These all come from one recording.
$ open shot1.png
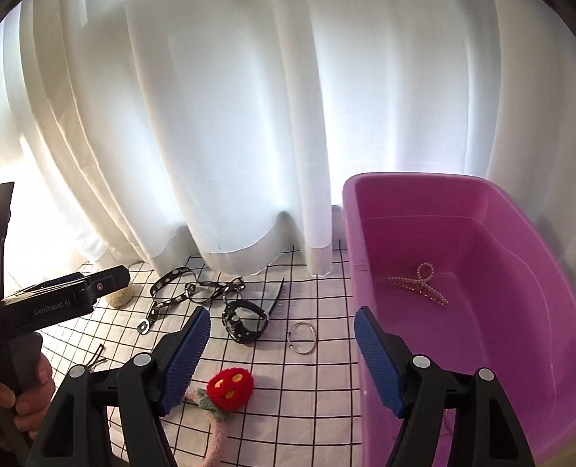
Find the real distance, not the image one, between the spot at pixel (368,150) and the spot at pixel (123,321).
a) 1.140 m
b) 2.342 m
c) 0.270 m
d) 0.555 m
d
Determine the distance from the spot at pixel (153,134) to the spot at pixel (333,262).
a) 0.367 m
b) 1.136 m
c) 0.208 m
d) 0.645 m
a
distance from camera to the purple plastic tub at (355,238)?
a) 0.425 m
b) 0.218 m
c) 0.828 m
b
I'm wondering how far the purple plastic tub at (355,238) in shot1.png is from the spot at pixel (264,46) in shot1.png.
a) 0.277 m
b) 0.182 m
a
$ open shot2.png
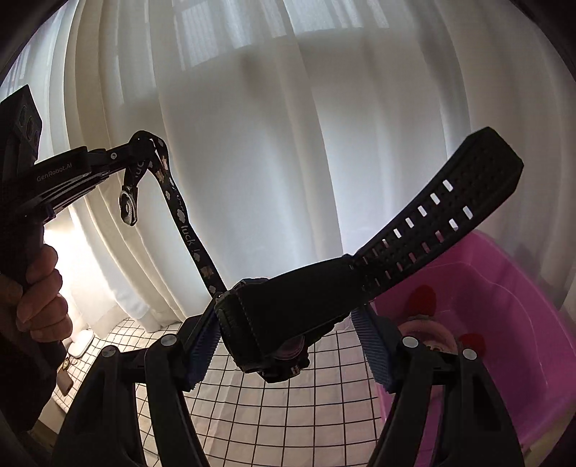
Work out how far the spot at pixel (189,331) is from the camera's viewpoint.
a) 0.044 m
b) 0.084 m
b
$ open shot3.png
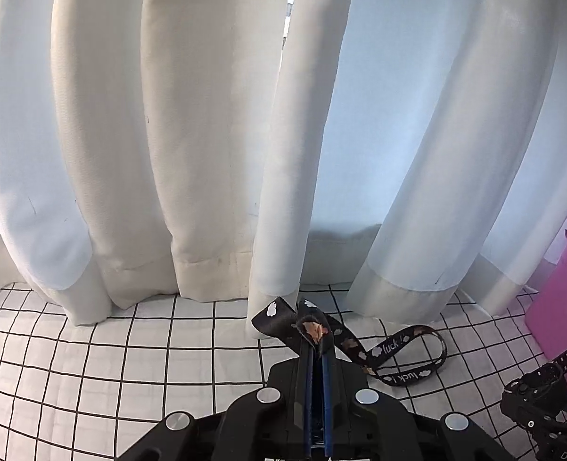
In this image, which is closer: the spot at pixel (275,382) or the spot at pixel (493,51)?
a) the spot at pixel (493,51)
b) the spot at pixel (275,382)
b
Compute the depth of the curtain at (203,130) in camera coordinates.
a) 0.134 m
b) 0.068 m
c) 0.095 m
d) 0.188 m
d
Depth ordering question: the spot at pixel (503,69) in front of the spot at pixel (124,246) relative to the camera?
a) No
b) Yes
b
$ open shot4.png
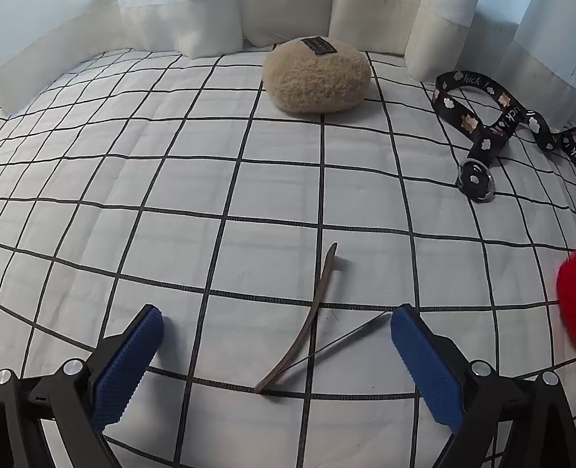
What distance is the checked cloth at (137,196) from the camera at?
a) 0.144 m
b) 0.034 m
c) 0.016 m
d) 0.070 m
a
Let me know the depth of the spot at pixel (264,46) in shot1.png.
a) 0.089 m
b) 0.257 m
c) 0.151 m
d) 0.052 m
b
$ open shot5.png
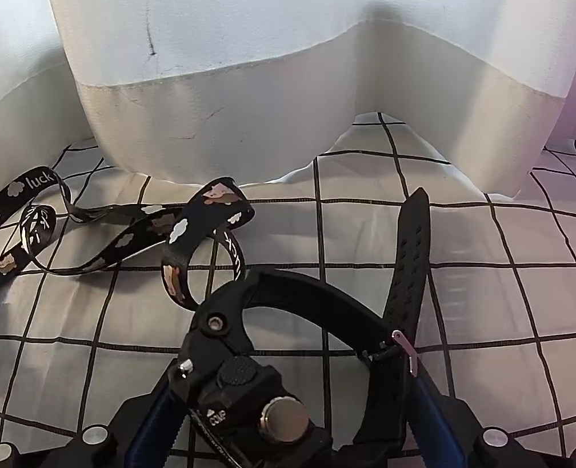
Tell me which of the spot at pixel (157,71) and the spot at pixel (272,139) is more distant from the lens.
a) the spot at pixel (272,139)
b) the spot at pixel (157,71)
a
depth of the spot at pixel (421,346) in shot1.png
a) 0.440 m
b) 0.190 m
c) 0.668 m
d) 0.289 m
d
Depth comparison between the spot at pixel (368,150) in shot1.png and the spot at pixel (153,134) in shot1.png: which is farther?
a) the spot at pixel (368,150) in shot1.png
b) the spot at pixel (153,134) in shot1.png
a
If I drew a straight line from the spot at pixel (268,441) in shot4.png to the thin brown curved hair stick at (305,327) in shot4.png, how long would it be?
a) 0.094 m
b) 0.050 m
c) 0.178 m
b
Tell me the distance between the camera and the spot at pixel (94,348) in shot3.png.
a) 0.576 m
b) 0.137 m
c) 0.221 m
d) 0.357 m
c
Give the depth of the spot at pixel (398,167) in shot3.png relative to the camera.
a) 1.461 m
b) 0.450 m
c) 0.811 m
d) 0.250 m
d
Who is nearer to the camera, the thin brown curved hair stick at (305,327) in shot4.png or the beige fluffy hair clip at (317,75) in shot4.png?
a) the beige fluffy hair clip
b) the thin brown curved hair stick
b
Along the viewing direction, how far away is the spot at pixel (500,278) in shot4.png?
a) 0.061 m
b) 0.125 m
b
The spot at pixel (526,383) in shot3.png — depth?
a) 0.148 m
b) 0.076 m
a
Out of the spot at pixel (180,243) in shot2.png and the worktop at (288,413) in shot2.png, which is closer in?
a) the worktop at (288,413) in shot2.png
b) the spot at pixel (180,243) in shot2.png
a
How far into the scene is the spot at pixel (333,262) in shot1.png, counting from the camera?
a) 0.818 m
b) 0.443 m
b
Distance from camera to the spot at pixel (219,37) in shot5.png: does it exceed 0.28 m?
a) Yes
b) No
b
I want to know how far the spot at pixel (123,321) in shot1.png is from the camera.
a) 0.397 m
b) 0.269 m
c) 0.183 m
a
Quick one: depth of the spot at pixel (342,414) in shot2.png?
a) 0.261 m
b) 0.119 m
a
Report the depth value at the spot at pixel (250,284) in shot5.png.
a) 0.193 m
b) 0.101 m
b
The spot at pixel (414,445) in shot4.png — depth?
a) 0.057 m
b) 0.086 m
b
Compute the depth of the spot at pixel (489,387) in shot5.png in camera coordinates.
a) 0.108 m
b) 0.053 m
a
